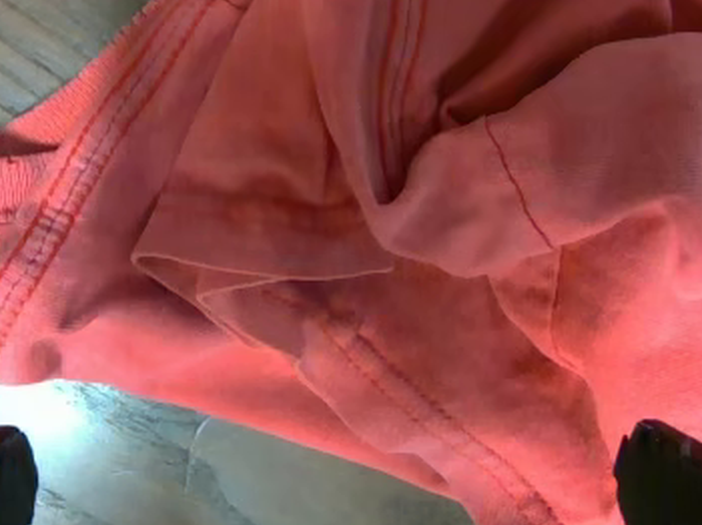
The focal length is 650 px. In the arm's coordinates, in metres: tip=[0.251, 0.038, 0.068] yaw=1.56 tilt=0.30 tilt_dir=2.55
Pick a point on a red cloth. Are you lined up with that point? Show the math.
Red cloth: pixel (486, 187)
Where the gripper would land: (280, 312)
Offset right in the picture ≈ 0.046 m
Offset up in the picture ≈ 0.031 m
Picture right, in the arm's axes = (cos(yaw), sin(yaw)) = (cos(1.56), sin(1.56)) = (0.011, 1.000)
Picture up, in the arm's axes = (-sin(yaw), cos(yaw)) = (-1.000, 0.011)
Move = offset right × picture right + offset up × picture up = 0.046 × (0.011, 1.000) + 0.031 × (-1.000, 0.011) = (-0.030, 0.046) m
Goal = tip + move = (0.251, 0.038) + (-0.030, 0.046) = (0.221, 0.084) m
Distance to move = √((-0.030)² + 0.046²) = 0.055 m
Lined up (within 0.02 m)? 0.055 ≥ 0.02, so no
